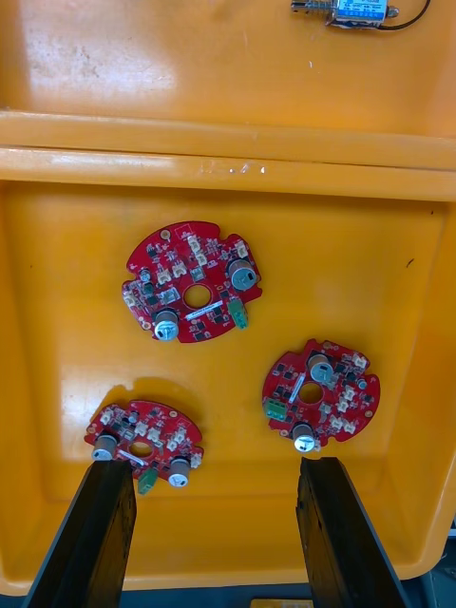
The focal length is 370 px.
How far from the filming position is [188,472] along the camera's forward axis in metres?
0.30

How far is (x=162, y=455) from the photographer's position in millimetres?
301

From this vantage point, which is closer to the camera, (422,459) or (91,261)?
(91,261)

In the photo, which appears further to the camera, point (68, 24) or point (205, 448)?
point (205, 448)

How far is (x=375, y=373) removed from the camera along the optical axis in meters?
0.30

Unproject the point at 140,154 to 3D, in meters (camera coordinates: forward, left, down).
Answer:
(0.174, 0.037, -0.066)

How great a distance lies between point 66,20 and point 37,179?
4.13 inches

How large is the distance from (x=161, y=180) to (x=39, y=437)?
0.783 ft

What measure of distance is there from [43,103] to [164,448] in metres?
0.26

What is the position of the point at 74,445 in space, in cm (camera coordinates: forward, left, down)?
(30.4, 11.8, 12.3)

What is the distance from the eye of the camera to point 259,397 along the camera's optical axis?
30.1 centimetres

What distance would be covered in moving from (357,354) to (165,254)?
16.1 cm

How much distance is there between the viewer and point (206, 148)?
6.90 inches

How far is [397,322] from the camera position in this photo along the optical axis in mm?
287

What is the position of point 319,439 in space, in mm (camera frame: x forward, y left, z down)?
(305, -83, 119)

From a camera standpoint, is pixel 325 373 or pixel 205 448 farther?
pixel 205 448

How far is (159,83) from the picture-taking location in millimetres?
221

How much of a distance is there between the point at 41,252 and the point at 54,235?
1.6 cm

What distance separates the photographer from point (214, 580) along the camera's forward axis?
272 millimetres

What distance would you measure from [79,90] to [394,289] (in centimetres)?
25.1

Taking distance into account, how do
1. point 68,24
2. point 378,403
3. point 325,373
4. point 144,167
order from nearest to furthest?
point 144,167
point 68,24
point 325,373
point 378,403

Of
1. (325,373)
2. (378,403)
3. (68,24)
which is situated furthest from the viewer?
(378,403)

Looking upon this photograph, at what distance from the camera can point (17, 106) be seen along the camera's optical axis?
0.22 m
